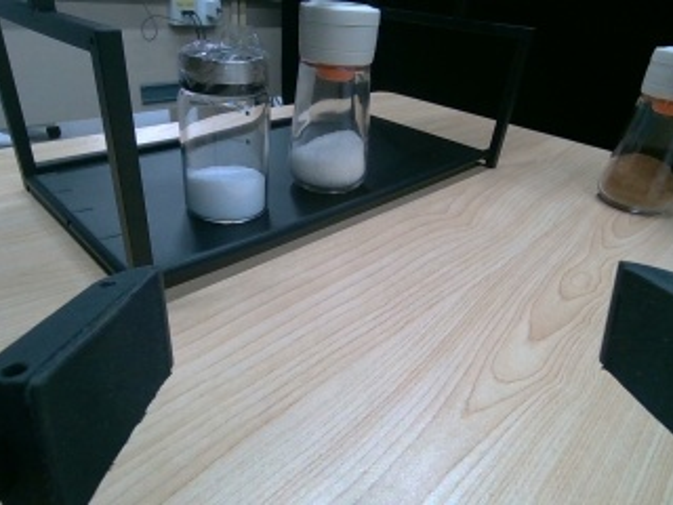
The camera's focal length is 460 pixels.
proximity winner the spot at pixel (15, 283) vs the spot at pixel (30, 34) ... The spot at pixel (15, 283)
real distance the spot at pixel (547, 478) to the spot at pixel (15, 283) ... 12.1in
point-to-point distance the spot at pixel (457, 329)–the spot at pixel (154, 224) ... 8.8in
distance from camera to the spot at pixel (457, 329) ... 10.9in
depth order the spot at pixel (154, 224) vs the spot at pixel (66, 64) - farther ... The spot at pixel (66, 64)
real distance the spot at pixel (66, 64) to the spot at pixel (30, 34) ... 4.7in
